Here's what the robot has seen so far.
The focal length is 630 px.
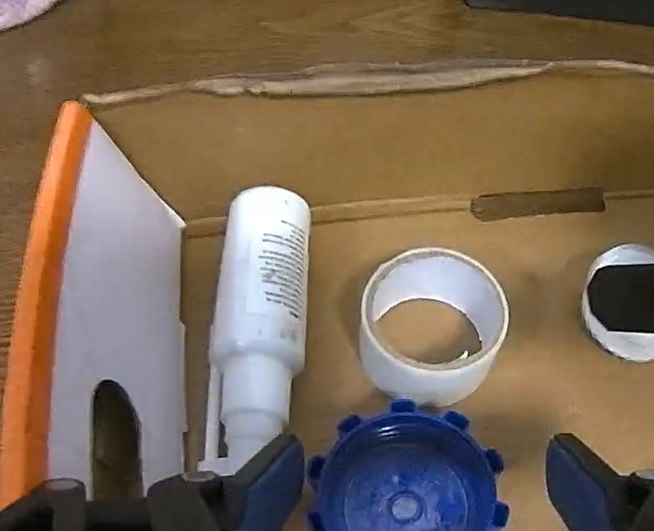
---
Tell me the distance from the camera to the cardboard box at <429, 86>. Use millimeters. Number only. 192
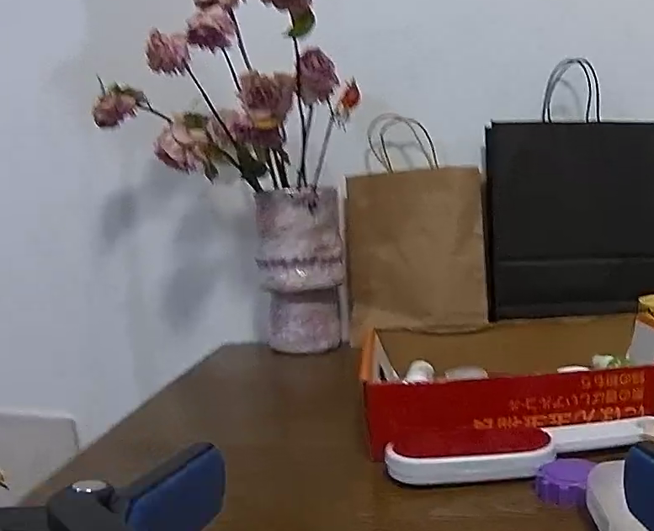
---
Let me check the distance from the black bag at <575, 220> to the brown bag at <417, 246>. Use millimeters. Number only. 234
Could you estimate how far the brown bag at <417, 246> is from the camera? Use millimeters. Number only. 926
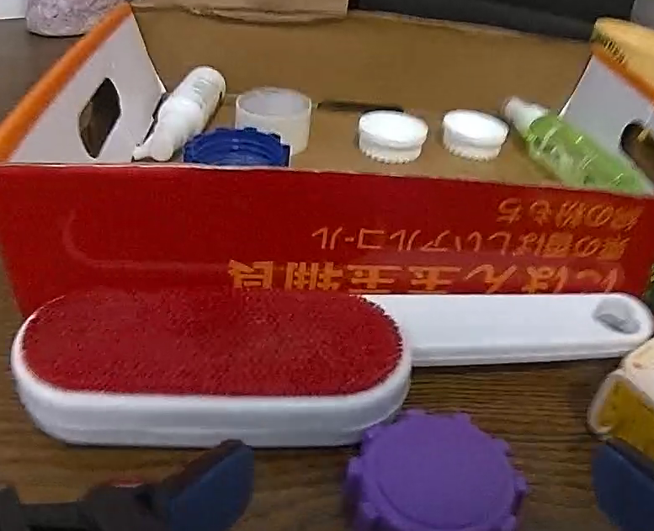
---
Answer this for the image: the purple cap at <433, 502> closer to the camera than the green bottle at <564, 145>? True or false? true
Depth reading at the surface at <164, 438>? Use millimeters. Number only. 185
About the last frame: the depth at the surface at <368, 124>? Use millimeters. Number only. 370
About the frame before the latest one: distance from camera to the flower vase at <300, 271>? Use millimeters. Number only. 901
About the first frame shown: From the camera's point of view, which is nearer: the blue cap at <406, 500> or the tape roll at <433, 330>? blue cap
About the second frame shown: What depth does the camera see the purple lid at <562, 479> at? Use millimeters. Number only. 405
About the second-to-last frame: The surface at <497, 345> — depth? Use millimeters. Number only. 718
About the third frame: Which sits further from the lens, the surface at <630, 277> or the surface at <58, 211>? surface at <630, 277>
